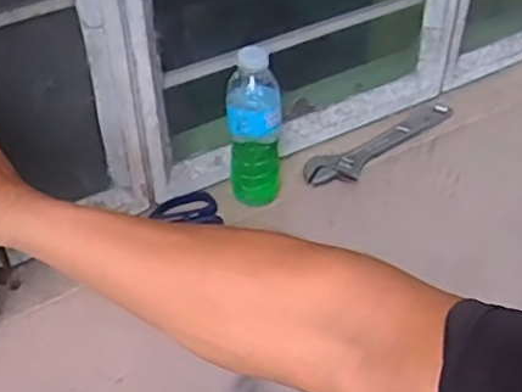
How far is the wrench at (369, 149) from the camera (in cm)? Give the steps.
Opposite edges: (305, 182), (452, 114)
True span parallel to the image plane ≈ 20.4 cm
Span in the image = √((452 - 305)² + (182 - 114)²) = 162 px
Focal length ≈ 690 px
Depth = focal length · true span / span in the image = 690 · 20.4 / 162 = 86.9 cm
